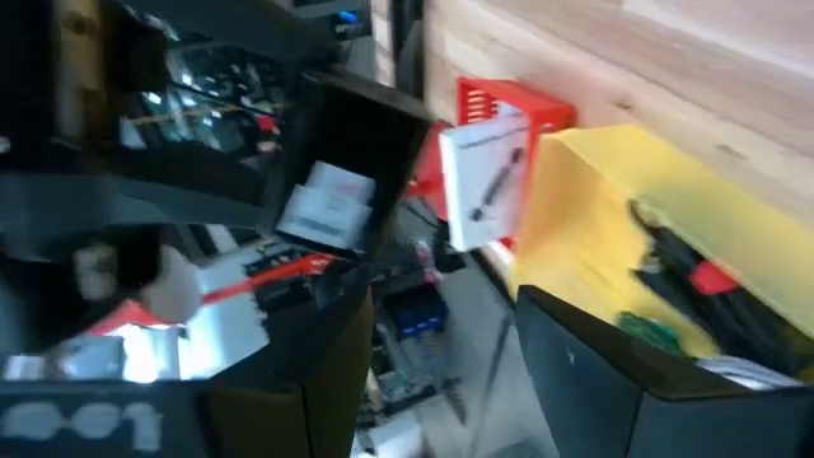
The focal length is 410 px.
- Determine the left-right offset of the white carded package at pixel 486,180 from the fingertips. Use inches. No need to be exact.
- Maybe 2 in to the right.
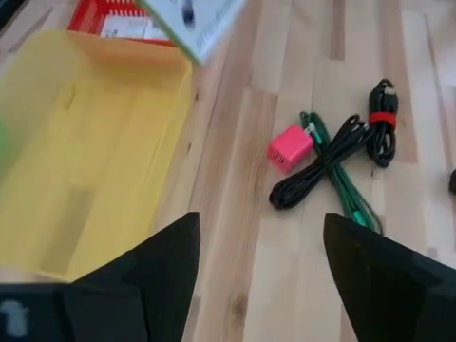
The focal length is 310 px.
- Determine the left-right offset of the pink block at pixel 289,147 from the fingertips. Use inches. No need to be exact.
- Maybe 2 in to the right.
